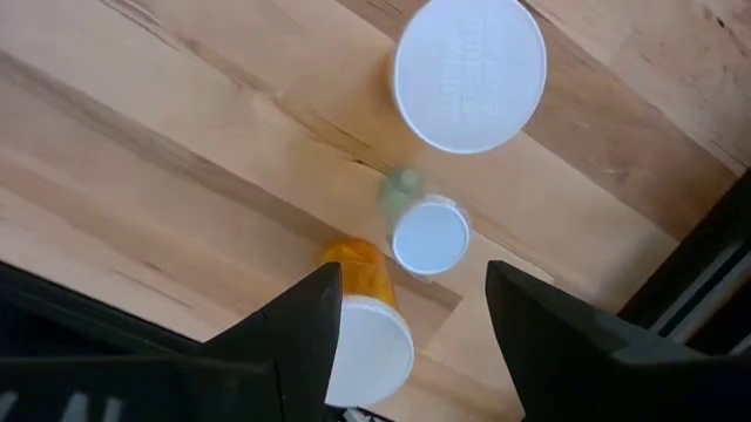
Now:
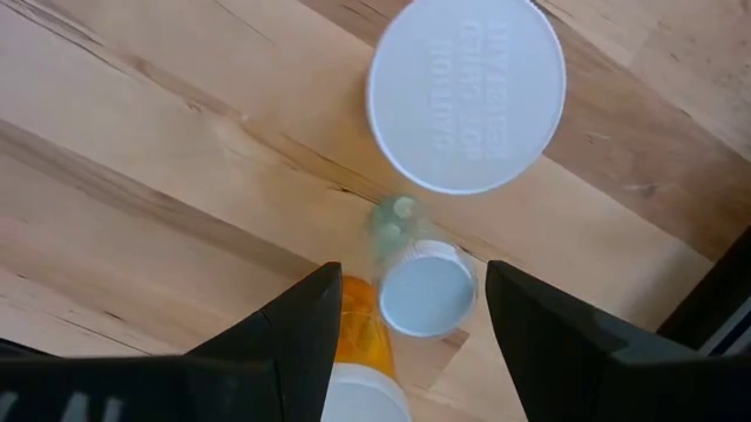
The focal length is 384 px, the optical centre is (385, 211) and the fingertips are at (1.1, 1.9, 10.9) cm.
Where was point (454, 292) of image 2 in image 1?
[453, 235]
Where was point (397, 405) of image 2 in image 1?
[405, 335]
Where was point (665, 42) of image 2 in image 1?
[639, 45]
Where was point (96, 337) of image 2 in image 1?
[136, 284]
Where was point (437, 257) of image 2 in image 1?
[440, 206]
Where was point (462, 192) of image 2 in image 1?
[462, 152]
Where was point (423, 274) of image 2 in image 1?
[428, 219]
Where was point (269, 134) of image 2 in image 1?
[298, 109]
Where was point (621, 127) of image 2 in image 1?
[600, 117]
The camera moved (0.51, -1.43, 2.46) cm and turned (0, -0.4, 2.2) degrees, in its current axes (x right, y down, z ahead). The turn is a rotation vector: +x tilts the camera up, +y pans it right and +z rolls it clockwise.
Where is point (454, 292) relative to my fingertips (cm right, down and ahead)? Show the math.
Match in image 1: (453, 235)
Lens distortion: small
Without the rotation = (453, 235) rotated by (0, 0.4, -2.2) degrees = (457, 232)
Shift in y = 232 - 292 = -60 px
Pixels from centre = 232 - 211 = 21 px
Depth = (focal length * move down - pixels from centre * move ahead) / shift = (384 * (-1.43) - 21 * 2.46) / (-60) = (-549.12 - 51.66) / (-60) = -600.78 / (-60) = 10.0 cm
Right of the camera = (x - centre x) * depth / focal length = (454 - 385) * 10.0 / 384 = 1.8 cm
Down from the camera = (y - centre y) * depth / focal length = (292 - 211) * 10.0 / 384 = 2.1 cm
Offset = (right, down, depth) - fingertips = (1.8, 2.1, 10.0) - (1.1, 1.9, 10.9) = (0.7, 0.2, -0.9) cm
Would closing now pinch that exact spot? yes
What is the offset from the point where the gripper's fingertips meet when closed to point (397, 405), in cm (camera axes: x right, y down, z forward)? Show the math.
Match in image 1: (405, 335)
Lens distortion: small
Without the rotation = (405, 335) rotated by (0, 0.4, -2.2) degrees = (412, 334)
Shift in y = 334 - 405 = -71 px
Pixels from centre = 334 - 211 = 123 px
Depth = (focal length * move down - pixels from centre * move ahead) / shift = (384 * (-1.43) - 123 * 2.46) / (-71) = (-549.12 - 302.58) / (-71) = -851.7 / (-71) = 12.0 cm
Right of the camera = (x - centre x) * depth / focal length = (397 - 385) * 12.0 / 384 = 0.4 cm
Down from the camera = (y - centre y) * depth / focal length = (405 - 211) * 12.0 / 384 = 6.1 cm
Offset = (right, down, depth) - fingertips = (0.4, 6.1, 12.0) - (1.1, 1.9, 10.9) = (-0.7, 4.2, 1.1) cm
Would closing now pinch that exact spot? no
